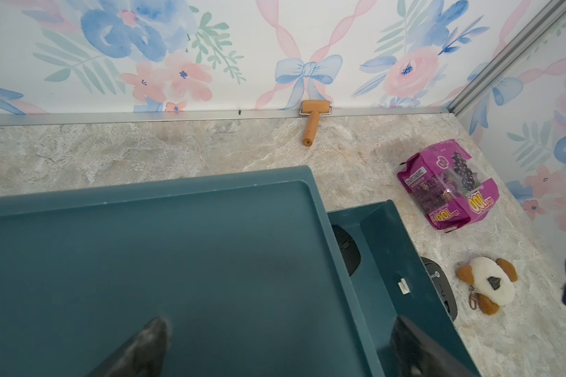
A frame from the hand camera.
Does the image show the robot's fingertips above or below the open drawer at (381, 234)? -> Below
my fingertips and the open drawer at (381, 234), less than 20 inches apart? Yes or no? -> Yes
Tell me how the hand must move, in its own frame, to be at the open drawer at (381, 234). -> Right 5.2 inches, down 3.7 inches and forward 7.4 inches
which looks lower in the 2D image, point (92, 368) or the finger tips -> Point (92, 368)
